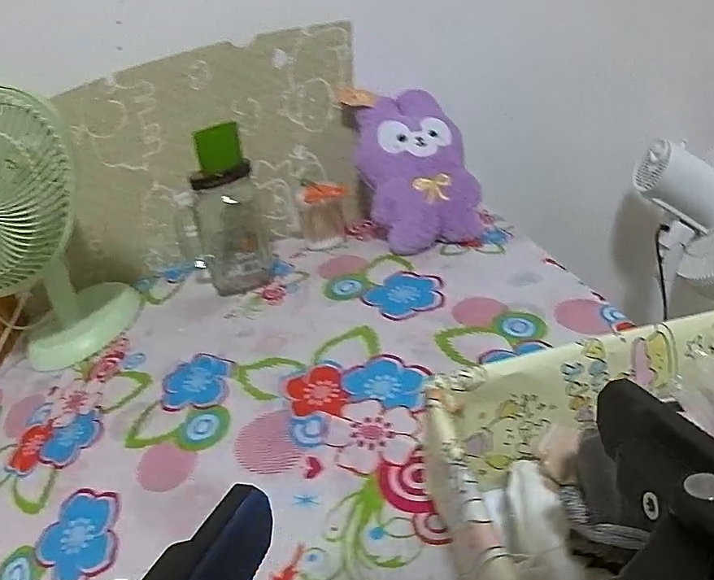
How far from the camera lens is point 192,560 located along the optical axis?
85mm

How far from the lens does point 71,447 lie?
382 millimetres

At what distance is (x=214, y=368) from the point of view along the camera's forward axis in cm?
44.6

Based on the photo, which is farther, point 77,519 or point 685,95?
point 685,95

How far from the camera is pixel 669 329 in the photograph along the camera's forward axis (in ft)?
0.769

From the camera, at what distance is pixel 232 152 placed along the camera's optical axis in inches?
20.41

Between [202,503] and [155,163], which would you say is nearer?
[202,503]

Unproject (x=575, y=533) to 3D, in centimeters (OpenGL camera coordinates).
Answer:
(8.6, -9.9, -17.2)

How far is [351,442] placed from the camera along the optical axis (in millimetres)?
338

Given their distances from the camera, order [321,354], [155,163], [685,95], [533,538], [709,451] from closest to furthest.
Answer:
[709,451] < [533,538] < [321,354] < [155,163] < [685,95]

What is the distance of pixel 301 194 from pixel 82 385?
0.334 m

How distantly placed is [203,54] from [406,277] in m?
0.391

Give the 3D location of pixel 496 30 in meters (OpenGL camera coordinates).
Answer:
(0.176, 0.376, -0.628)

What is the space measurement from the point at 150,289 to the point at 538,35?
645mm

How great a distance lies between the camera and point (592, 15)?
24.91 inches

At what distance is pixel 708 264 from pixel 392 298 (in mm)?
508

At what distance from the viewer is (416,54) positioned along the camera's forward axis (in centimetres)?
62.8

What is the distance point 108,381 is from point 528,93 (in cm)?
66.4

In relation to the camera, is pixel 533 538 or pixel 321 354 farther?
pixel 321 354

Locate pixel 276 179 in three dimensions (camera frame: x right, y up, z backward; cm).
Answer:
(-11.4, 15.0, -66.8)

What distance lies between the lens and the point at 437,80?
64.9cm

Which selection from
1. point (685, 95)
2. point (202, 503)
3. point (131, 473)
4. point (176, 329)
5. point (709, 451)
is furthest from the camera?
point (685, 95)

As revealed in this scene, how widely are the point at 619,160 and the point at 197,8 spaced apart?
2.294 feet
